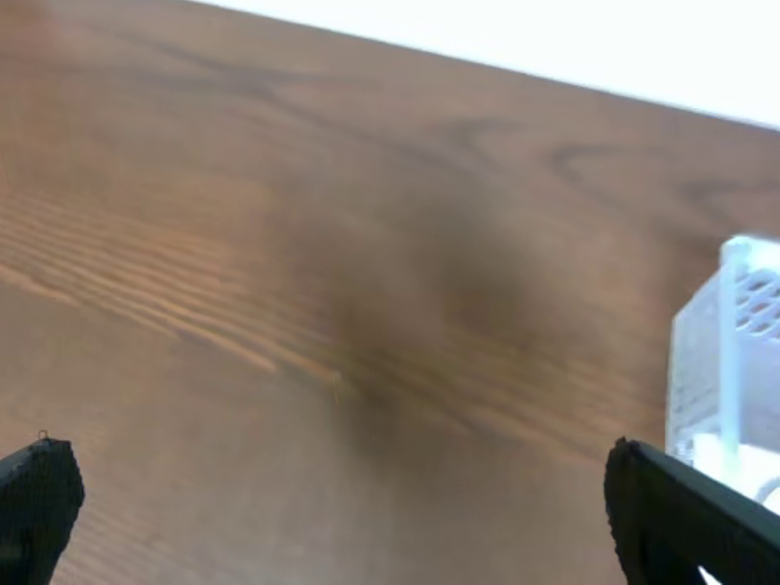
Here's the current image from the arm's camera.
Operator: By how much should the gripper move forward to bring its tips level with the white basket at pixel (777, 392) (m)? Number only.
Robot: 0.231
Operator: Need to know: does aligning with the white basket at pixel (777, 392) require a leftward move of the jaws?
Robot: No.
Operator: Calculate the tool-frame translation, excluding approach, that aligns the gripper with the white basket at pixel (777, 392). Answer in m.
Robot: 0.295 right / 0.164 down
